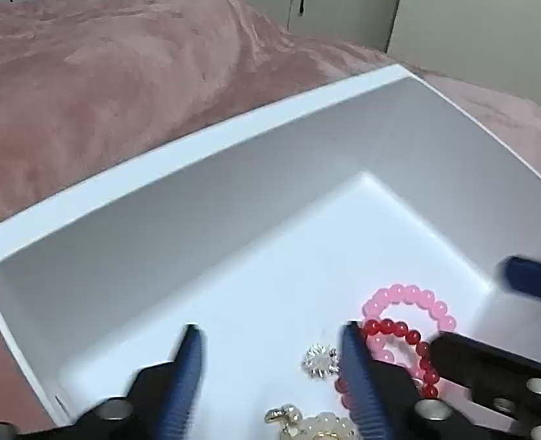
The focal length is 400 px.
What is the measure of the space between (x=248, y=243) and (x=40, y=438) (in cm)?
18.8

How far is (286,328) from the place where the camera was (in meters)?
0.226

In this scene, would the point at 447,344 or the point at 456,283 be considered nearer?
the point at 447,344

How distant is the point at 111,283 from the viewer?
166 millimetres

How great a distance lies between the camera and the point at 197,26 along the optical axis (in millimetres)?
444

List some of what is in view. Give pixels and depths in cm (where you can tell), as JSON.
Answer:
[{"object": "small silver brooch", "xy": [321, 361], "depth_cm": 21.5}, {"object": "pink bead bracelet", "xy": [419, 301]}, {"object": "white tray", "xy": [108, 216], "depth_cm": 13.8}, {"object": "red bead bracelet", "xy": [401, 331]}]

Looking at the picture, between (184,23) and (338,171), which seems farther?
(184,23)

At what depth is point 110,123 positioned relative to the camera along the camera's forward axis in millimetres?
306

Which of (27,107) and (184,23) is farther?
(184,23)

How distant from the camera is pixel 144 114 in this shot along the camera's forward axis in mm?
337

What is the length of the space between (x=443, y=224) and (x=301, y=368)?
0.172 metres

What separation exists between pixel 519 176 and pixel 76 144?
0.327m

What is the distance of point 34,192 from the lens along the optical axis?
0.241m

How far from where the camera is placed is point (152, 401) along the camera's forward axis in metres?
0.081

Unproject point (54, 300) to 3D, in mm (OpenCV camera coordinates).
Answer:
(-87, 32, 141)

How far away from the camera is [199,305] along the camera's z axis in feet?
0.732

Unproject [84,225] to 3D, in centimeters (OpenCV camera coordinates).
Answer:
(-6.6, 0.2, 13.1)

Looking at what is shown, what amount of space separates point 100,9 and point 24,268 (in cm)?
54.0
